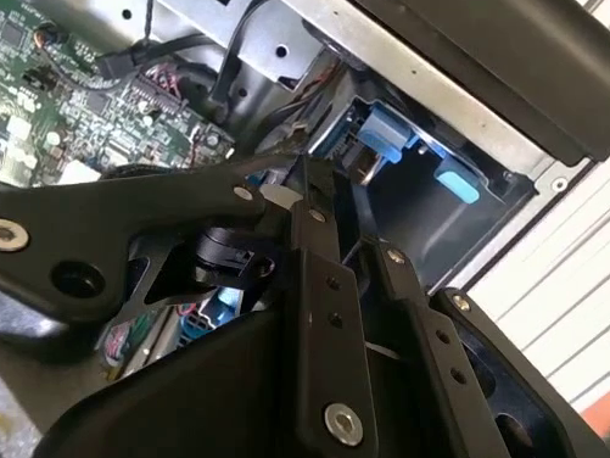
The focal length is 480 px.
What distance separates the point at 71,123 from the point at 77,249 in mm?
271

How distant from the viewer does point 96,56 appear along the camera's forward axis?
0.260m

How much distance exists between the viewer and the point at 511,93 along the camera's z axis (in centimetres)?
14.0

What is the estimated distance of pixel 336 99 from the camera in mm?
184

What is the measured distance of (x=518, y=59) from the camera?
134 mm

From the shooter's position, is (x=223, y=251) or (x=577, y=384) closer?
(x=223, y=251)

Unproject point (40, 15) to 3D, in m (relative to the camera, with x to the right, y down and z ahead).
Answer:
(-0.156, -0.126, 0.279)

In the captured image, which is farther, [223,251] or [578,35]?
[578,35]

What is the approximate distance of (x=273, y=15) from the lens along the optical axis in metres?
0.199

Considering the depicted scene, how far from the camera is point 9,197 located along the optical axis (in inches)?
2.93

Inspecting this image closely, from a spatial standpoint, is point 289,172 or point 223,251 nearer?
point 223,251

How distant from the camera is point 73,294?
69mm

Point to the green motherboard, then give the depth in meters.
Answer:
(46, 81), 0.295 meters

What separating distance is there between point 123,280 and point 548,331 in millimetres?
398

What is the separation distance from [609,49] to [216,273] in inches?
5.03

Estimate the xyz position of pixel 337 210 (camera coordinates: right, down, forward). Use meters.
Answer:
(0.010, -0.006, 0.146)

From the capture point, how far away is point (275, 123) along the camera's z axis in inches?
8.76

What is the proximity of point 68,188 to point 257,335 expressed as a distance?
1.62 inches
